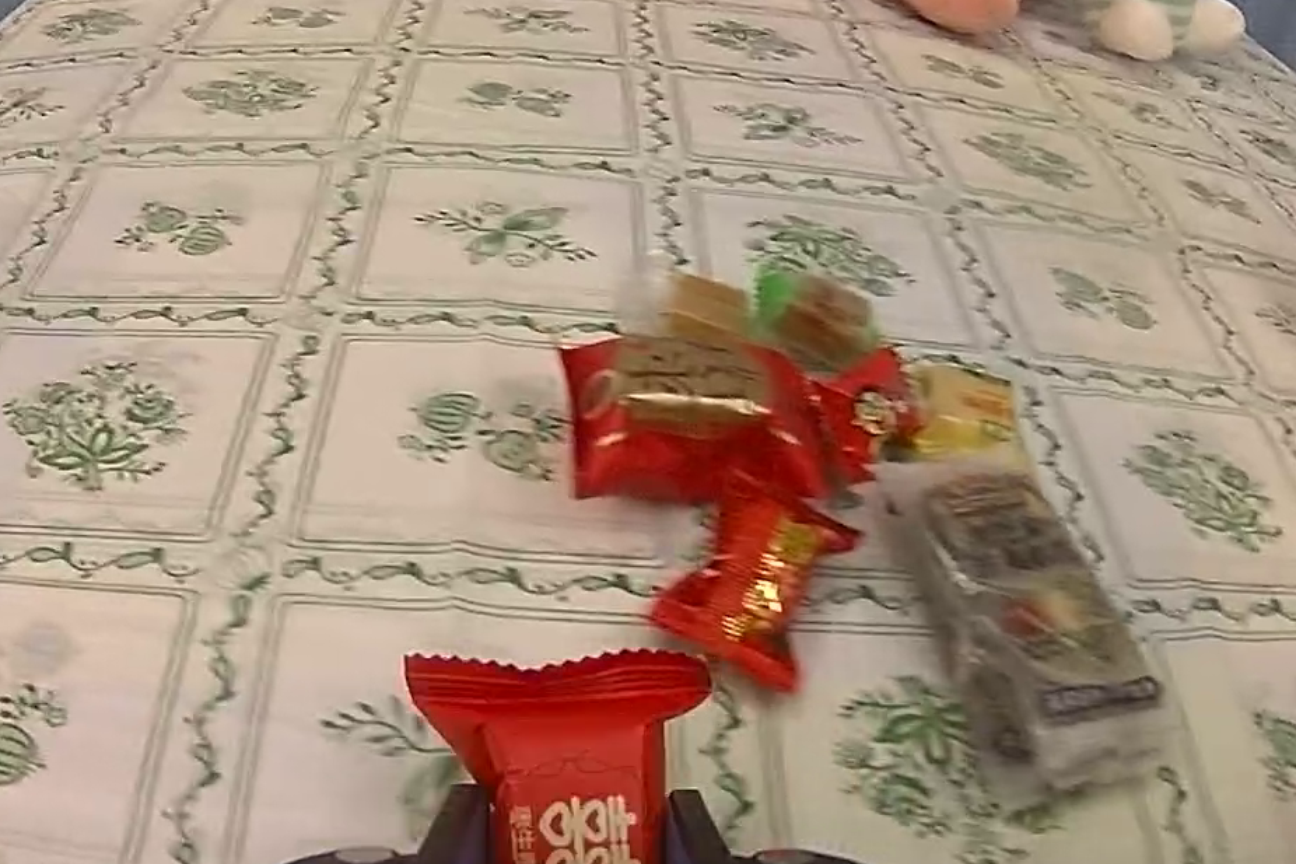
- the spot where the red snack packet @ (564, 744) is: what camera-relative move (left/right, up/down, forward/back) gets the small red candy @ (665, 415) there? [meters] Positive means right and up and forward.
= -0.020, -0.057, -0.075
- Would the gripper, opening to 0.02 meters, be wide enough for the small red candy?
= no
